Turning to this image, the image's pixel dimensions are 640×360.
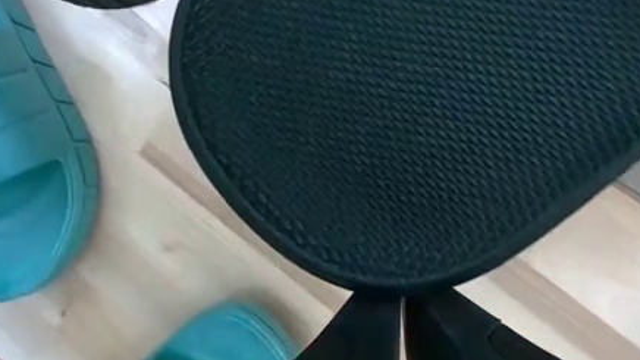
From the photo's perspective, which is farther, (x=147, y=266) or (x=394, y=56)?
(x=147, y=266)

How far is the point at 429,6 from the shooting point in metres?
0.11

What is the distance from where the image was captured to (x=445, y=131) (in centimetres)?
10.2

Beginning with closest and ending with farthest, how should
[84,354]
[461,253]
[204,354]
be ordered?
[461,253], [204,354], [84,354]

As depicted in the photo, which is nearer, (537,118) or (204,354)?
(537,118)

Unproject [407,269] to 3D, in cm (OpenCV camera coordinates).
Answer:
(1.8, 1.8, 9.4)

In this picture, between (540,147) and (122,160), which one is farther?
(122,160)

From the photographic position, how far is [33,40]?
0.30 meters

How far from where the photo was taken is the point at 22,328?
0.33m

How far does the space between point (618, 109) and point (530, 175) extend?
0.03 m

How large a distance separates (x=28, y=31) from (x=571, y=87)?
0.31 meters

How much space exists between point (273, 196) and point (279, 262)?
0.18 m

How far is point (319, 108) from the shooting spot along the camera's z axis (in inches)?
4.26

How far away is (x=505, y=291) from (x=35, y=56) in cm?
29.5

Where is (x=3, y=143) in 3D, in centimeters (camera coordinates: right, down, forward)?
(-16.3, -1.9, 26.5)

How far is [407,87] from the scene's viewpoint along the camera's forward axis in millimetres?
106

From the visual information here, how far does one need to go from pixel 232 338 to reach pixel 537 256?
17.0 centimetres

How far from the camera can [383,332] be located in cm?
7.2

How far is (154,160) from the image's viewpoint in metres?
0.30

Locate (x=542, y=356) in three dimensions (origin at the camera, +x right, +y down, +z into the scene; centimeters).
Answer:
(3.0, 2.4, 6.2)

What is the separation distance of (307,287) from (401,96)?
188mm

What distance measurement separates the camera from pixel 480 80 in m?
0.10

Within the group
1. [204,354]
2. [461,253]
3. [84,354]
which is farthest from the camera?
[84,354]
